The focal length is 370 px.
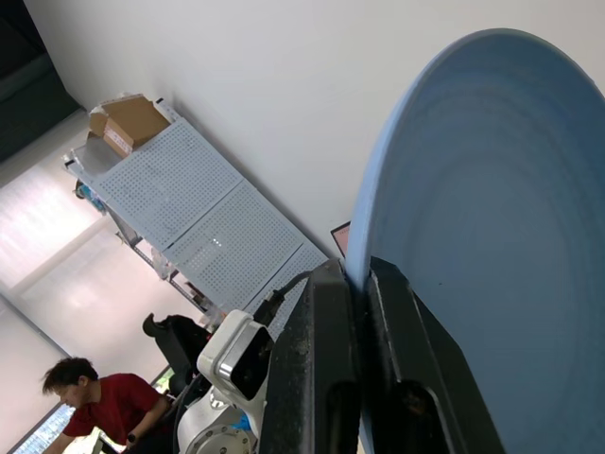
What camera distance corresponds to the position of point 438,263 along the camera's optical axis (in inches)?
5.31

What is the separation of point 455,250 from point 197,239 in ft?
3.973

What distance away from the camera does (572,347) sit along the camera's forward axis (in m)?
0.159

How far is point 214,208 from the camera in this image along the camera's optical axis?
1.326 meters

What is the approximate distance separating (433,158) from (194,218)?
1.226 meters

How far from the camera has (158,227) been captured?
123.4 centimetres

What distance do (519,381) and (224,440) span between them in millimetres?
229

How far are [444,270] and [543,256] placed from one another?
6.0cm

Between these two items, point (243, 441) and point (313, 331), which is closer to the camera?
point (313, 331)

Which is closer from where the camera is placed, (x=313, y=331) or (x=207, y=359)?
(x=313, y=331)

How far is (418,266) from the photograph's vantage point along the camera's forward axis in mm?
128

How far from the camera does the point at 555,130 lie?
16.2 centimetres

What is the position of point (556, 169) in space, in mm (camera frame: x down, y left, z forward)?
(-27, -115, 167)

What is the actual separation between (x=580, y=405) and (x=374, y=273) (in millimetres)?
134

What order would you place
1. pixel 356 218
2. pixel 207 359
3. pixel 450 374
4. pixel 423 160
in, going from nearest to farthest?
pixel 450 374
pixel 356 218
pixel 423 160
pixel 207 359

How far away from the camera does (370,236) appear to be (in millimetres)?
84

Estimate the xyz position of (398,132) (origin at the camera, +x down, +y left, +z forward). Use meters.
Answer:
(-0.023, -0.024, 0.090)

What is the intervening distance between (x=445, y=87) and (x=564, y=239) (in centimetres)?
10.0

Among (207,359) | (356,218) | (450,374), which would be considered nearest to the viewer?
(450,374)

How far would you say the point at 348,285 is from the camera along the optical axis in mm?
79

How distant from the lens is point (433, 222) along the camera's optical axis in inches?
5.28

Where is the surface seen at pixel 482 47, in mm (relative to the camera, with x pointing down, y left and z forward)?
(-59, -59, 121)

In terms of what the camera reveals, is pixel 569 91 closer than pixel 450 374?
No
